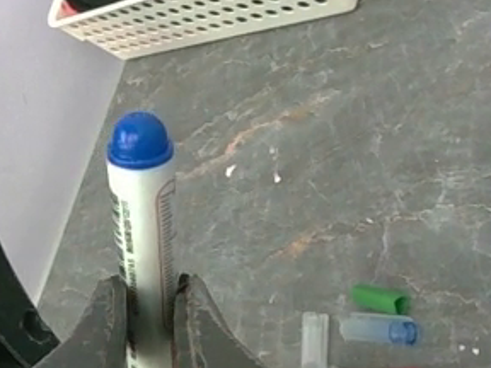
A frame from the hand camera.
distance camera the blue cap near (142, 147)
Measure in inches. 4.9 inches
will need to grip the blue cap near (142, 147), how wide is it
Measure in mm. 11 millimetres
